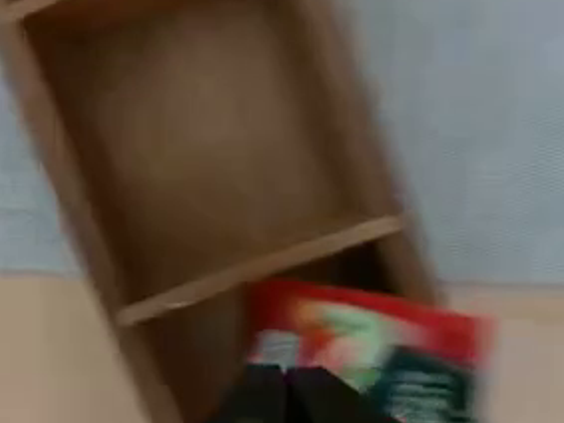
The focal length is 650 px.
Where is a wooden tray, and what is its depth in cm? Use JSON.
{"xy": [174, 158], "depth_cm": 19.9}
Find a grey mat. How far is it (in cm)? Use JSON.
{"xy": [535, 68], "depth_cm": 18.7}
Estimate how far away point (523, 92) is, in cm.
18.8
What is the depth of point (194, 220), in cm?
20.2
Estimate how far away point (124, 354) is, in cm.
16.9
